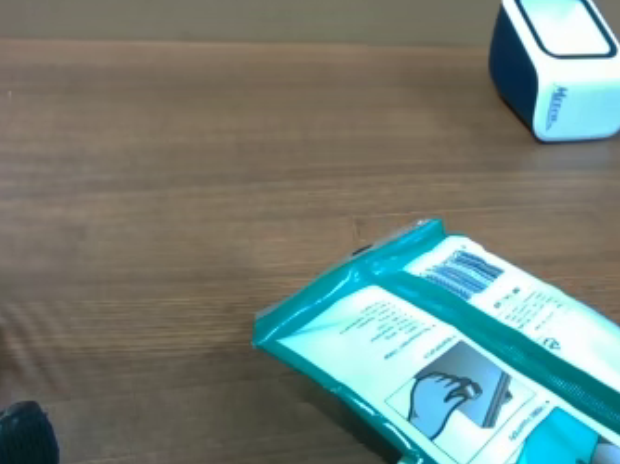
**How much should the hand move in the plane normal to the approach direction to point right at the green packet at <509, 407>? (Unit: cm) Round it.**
It's 6 centimeters right and 10 centimeters down.

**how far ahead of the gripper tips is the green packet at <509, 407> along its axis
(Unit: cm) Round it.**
11 centimeters or so.

